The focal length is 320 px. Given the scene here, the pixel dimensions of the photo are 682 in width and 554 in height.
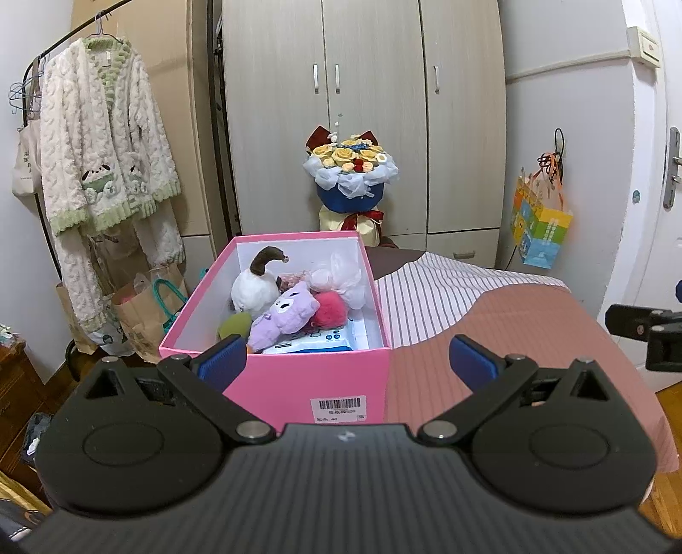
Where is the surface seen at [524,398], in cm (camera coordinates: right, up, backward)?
(5.3, -4.0, -7.7)

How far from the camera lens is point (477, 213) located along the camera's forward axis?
1.202m

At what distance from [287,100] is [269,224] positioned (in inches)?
17.84

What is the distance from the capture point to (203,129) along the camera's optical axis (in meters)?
1.105

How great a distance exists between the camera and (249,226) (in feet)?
3.721

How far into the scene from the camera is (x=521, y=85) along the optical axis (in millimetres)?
942

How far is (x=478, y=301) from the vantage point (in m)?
0.494

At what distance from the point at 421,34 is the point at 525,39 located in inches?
15.89

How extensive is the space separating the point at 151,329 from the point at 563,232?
1395mm

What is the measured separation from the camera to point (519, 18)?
0.799 m

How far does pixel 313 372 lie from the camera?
249mm

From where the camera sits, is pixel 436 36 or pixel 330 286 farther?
pixel 436 36

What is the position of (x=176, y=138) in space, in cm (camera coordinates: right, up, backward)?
(-66.0, 49.2, -105.6)

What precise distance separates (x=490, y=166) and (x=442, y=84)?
37.3 cm

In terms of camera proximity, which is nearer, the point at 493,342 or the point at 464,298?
the point at 493,342

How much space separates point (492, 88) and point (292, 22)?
0.772 m

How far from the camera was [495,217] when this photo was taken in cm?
121.8

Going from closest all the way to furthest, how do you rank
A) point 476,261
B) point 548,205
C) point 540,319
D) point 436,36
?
point 540,319, point 548,205, point 436,36, point 476,261

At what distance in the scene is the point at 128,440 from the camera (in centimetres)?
4.8

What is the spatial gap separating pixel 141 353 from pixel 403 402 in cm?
112.2

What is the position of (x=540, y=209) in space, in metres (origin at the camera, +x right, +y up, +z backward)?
(0.554, 0.152, -0.770)

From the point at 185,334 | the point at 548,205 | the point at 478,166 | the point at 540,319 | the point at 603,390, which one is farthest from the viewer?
the point at 478,166

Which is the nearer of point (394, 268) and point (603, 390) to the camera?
point (603, 390)
